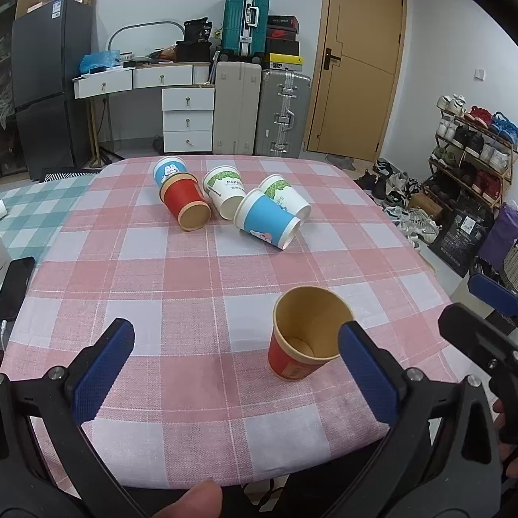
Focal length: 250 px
### Width of the red paper cup at pixel <181, 195> please.
5.7 centimeters

### I'm wondering how far the red paper cup at pixel <181, 195> is from the pink checked cloth at pixel <196, 405>.
29.8 centimeters

